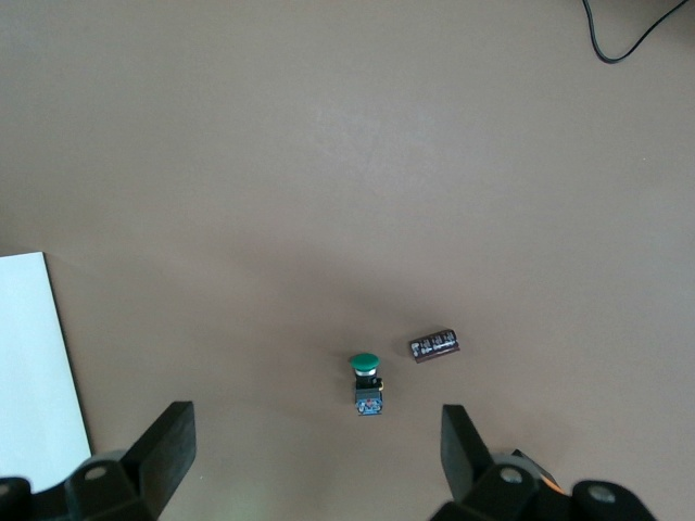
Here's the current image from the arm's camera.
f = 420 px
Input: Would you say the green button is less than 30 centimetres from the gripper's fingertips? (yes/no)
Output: No.
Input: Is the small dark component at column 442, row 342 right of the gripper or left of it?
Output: Right.
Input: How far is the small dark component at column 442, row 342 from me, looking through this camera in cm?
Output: Around 56 centimetres.
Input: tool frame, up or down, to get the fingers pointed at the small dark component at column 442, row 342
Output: Down.
